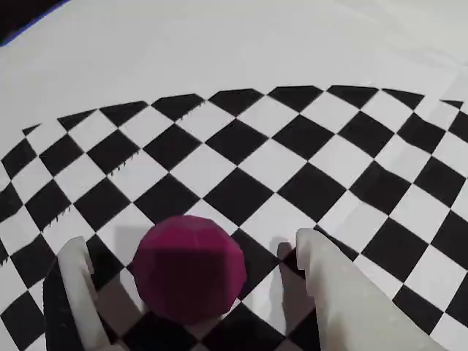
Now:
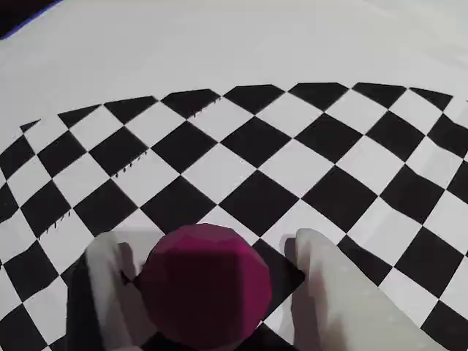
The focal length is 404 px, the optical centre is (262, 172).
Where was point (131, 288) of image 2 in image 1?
[125, 273]
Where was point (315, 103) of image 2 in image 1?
[292, 105]
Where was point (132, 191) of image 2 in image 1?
[126, 188]
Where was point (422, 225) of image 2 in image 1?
[388, 216]
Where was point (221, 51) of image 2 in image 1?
[206, 58]
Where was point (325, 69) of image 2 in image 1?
[302, 73]
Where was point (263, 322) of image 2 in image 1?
[241, 301]
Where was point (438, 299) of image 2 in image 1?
[402, 283]
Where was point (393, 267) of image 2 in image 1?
[359, 253]
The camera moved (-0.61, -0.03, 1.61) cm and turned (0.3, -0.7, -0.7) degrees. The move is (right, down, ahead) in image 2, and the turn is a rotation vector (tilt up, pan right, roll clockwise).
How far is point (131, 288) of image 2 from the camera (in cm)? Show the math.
In image 1: (125, 273)
Lens distortion: too large to triangulate
Estimated depth ≈ 11.9 cm
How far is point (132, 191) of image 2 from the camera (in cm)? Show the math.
In image 1: (126, 188)
Lens distortion: too large to triangulate
Estimated depth ≈ 14.2 cm
